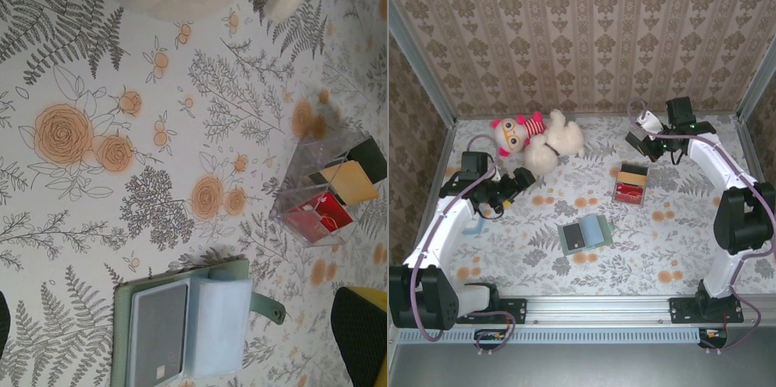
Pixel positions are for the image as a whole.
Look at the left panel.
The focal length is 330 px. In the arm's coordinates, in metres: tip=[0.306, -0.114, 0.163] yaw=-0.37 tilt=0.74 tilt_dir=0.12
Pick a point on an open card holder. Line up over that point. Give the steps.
Open card holder: pixel (222, 314)
Spot straight below the gripper: (18, 215)
Error right in the picture ≈ 0.156 m
Error up in the picture ≈ -0.108 m
Picture right, in the arm's axes = (cos(yaw), sin(yaw)) = (cos(-0.37), sin(-0.37)) = (0.932, -0.362)
Picture up, in the arm's axes = (-sin(yaw), cos(yaw)) = (0.362, 0.932)
Move = error right × picture right + error up × picture up = 0.156 × (0.932, -0.362) + (-0.108) × (0.362, 0.932) = (0.106, -0.157) m
Goal = tip + move = (0.306, -0.114) + (0.106, -0.157) = (0.412, -0.271) m
Length of the move = √(0.106² + (-0.157)²) = 0.189 m
Lined up before the move (within 0.02 m)? 0.189 ≥ 0.02, so no
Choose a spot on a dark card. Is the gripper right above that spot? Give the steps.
Dark card: pixel (158, 330)
Spot straight below the gripper: (18, 215)
Error right in the picture ≈ 0.103 m
Error up in the picture ≈ -0.114 m
Picture right, in the arm's axes = (cos(yaw), sin(yaw)) = (cos(-0.37), sin(-0.37)) = (0.932, -0.362)
Picture up, in the arm's axes = (-sin(yaw), cos(yaw)) = (0.362, 0.932)
Move = error right × picture right + error up × picture up = 0.103 × (0.932, -0.362) + (-0.114) × (0.362, 0.932) = (0.055, -0.144) m
Goal = tip + move = (0.306, -0.114) + (0.055, -0.144) = (0.361, -0.258) m
Length of the move = √(0.055² + (-0.144)²) = 0.154 m
Lined up (within 0.02 m)? 0.154 ≥ 0.02, so no
